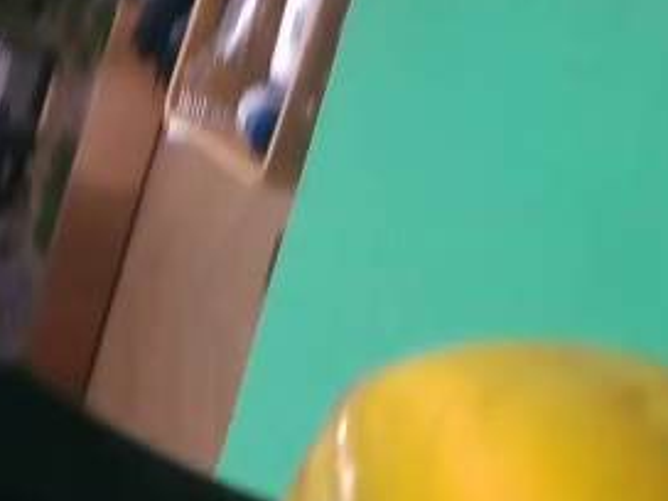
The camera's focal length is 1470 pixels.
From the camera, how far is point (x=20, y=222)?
about 386 cm
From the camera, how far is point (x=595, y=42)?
about 58 cm
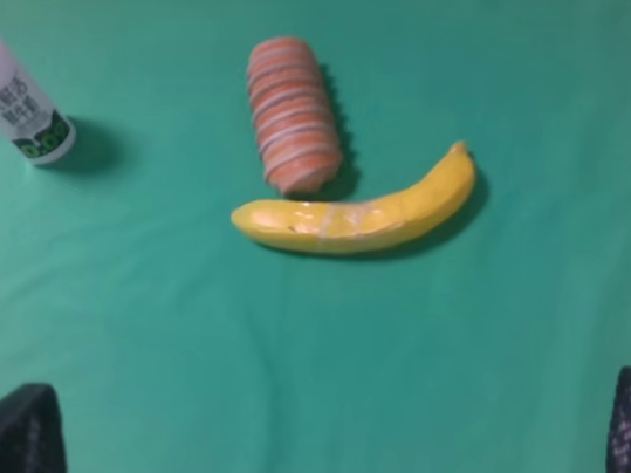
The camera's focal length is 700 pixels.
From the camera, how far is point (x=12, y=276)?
about 57 cm
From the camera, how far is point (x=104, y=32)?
about 69 cm
